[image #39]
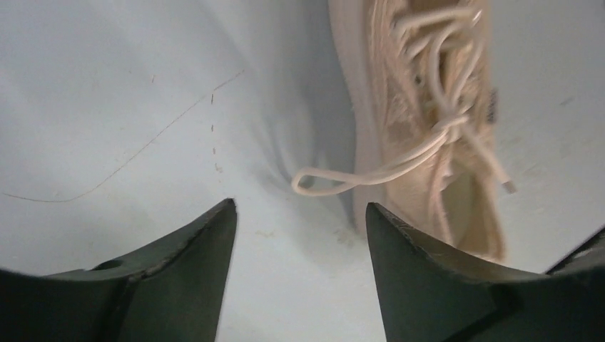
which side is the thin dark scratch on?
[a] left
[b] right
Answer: [a]
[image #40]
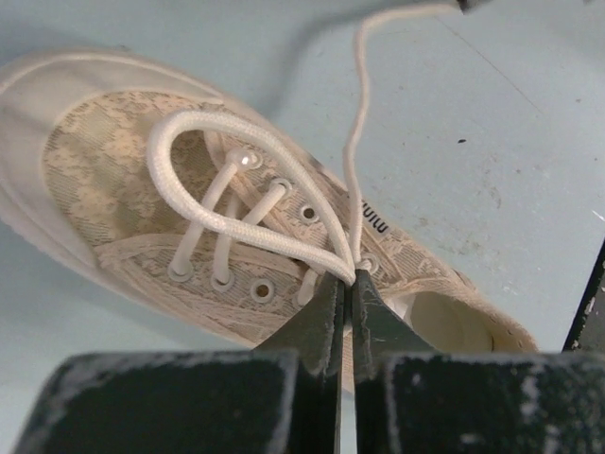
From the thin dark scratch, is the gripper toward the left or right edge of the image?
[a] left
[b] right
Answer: [a]
